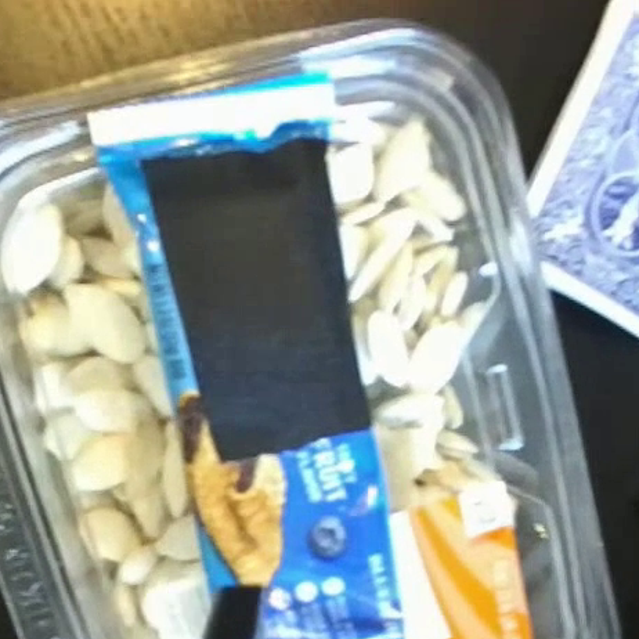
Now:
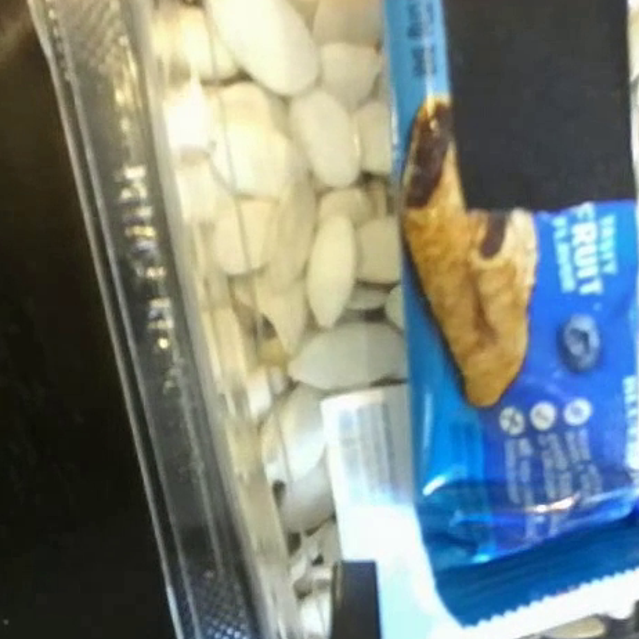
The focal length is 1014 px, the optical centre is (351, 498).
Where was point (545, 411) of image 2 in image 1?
[307, 588]
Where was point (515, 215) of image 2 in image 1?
[262, 458]
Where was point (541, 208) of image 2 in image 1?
[283, 449]
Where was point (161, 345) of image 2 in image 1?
[28, 566]
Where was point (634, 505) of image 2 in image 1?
out of view
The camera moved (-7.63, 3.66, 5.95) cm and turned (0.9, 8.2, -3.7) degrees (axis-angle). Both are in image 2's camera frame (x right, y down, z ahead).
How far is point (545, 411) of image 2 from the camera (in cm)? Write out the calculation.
In image 1: (307, 588)
Lens distortion: small
Corrected for the turn = (307, 588) rotated by (-0.9, -8.2, 3.7) degrees = (153, 598)
Shift in x = 153 - 545 = -392 px
Pixels from centre = 153 - 351 = -198 px
Depth = (focal length × move right - pixels from centre × move ahead) / shift = (1014 × (-7.63) - (-198) × 5.95) / (-392) = (-7736.82 - (-1178.1)) / (-392) = -6558.72 / (-392) = 16.7 cm
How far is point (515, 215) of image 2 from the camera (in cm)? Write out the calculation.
In image 1: (262, 458)
Lens distortion: small
Corrected for the turn = (262, 458) rotated by (-0.9, -8.2, 3.7) degrees = (115, 463)
Shift in x = 115 - 515 = -400 px
Pixels from centre = 115 - 351 = -236 px
Depth = (focal length × move right - pixels from centre × move ahead) / shift = (1014 × (-7.63) - (-236) × 5.95) / (-400) = (-7736.82 - (-1404.2)) / (-400) = -6332.62 / (-400) = 15.8 cm
